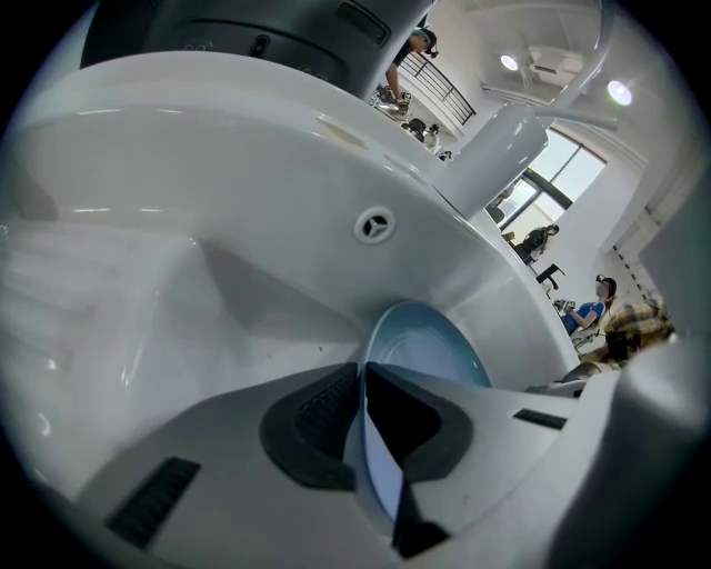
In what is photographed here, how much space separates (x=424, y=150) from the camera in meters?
0.145

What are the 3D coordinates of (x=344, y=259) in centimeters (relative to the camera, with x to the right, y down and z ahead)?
(-1.0, -1.6, 11.7)

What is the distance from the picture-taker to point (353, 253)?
4.56 inches

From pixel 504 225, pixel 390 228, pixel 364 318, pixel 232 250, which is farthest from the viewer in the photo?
pixel 504 225

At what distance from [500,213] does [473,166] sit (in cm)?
251.3

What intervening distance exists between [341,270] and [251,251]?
62 millimetres

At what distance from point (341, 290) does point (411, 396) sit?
94mm

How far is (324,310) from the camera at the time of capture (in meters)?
0.153

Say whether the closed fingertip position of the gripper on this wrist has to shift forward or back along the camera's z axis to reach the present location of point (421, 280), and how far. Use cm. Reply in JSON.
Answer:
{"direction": "forward", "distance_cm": 5.8}

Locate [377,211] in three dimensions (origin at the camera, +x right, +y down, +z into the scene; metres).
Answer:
(0.011, -0.043, 0.097)

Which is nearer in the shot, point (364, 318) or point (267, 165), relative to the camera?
point (267, 165)

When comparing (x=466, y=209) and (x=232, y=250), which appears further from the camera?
(x=466, y=209)

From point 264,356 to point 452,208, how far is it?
0.652ft

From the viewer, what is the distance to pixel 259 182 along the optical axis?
0.065 metres

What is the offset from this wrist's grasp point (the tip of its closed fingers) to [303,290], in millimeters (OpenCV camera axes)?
(-50, -47, 15)

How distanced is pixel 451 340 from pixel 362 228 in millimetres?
174

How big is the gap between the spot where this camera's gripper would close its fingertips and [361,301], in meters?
0.061

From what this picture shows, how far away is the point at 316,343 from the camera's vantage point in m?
0.152

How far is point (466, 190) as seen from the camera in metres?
0.122

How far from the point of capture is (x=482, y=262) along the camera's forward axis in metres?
0.188

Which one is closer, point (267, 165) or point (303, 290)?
point (267, 165)

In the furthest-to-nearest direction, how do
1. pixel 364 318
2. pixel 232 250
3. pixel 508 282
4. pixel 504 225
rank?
pixel 504 225 > pixel 508 282 > pixel 364 318 > pixel 232 250

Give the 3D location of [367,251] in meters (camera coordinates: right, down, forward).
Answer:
(0.006, -0.022, 0.118)

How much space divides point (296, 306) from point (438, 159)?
21.8cm

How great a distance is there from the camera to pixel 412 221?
0.365 feet

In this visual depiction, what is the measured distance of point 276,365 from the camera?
0.400 feet

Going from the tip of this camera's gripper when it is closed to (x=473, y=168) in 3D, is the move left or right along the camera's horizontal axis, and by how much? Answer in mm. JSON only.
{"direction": "right", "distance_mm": 91}
